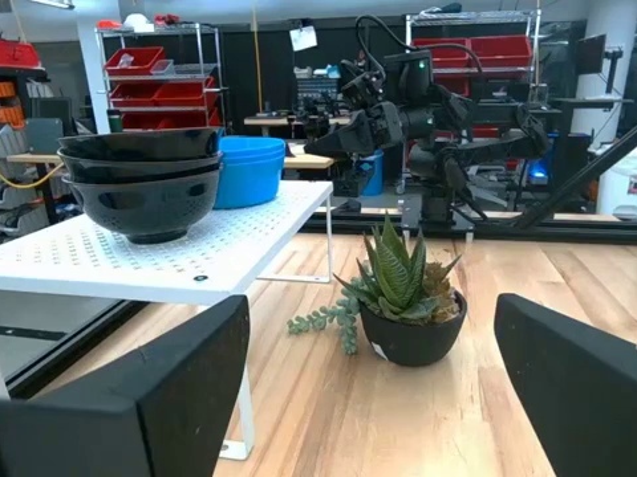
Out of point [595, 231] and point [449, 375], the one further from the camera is point [595, 231].
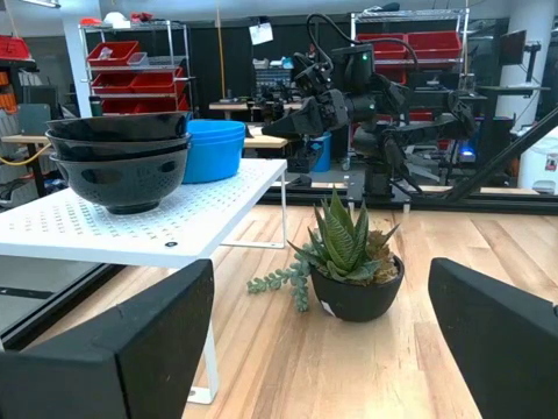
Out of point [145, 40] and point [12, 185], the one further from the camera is point [145, 40].
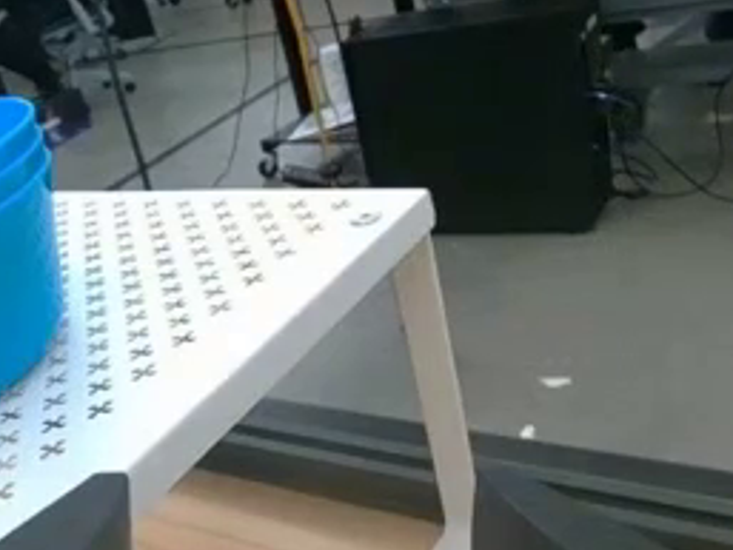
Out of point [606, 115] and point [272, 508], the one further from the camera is point [606, 115].
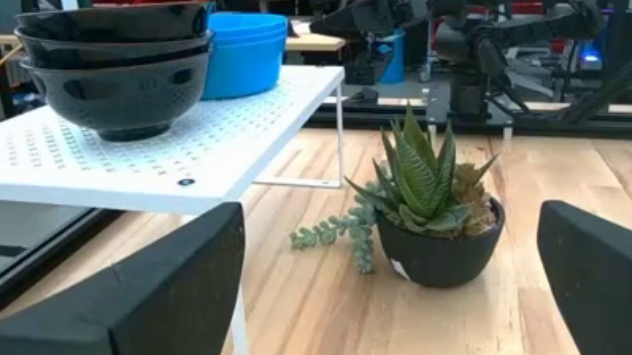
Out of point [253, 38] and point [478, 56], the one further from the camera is point [478, 56].
